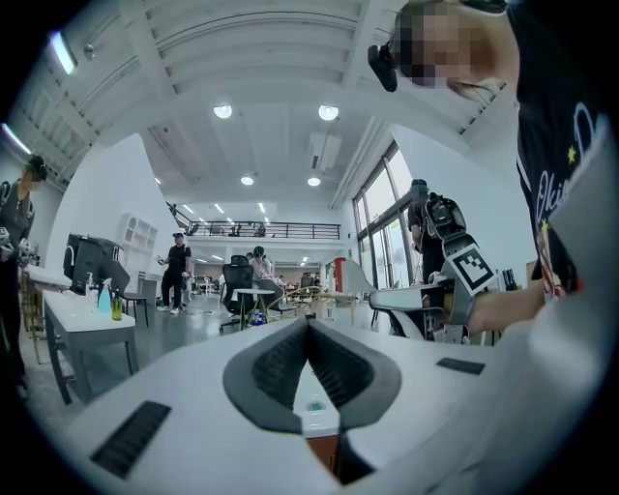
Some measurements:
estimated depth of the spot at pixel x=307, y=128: 402cm.
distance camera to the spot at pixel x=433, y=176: 191cm.
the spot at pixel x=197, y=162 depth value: 490cm.
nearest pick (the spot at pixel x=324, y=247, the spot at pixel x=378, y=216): The spot at pixel x=378, y=216.
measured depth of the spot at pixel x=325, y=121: 370cm.
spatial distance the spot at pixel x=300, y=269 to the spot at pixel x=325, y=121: 624cm.
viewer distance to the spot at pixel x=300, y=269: 721cm.
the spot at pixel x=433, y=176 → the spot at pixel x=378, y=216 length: 222cm.
